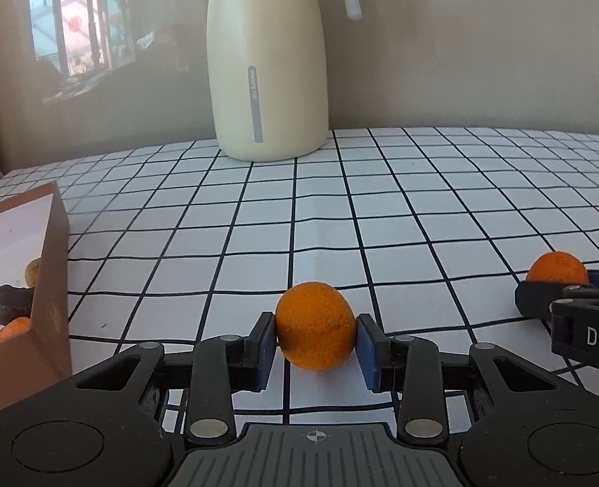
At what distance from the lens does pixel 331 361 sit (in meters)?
0.138

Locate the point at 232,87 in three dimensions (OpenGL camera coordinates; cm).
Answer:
(-6.8, 15.6, -34.2)

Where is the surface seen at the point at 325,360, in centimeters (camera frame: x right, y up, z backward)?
(1.0, -4.6, -13.7)

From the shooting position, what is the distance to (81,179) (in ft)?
1.326

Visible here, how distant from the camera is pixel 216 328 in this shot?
0.189 metres

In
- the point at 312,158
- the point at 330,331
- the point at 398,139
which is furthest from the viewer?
the point at 398,139

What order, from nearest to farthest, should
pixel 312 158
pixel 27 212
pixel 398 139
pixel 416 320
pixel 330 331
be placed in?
pixel 330 331
pixel 416 320
pixel 27 212
pixel 312 158
pixel 398 139

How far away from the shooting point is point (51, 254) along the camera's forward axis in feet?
0.648

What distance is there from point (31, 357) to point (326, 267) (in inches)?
6.92

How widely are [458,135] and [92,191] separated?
0.457m

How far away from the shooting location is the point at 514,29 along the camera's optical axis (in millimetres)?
399

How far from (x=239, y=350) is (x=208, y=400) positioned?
35 millimetres

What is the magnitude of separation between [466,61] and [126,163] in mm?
483

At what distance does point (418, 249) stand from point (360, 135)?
0.250m

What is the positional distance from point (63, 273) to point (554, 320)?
284mm

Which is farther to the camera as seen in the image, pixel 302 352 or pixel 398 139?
pixel 398 139

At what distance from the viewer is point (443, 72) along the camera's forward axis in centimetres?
44.7

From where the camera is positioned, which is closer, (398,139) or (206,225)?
(206,225)

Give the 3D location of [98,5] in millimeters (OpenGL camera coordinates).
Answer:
(-303, 347, -396)

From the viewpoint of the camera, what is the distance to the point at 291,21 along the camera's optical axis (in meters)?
0.314

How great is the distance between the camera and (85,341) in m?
0.182

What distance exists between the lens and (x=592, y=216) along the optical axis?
250mm

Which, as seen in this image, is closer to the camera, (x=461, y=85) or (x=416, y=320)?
(x=416, y=320)
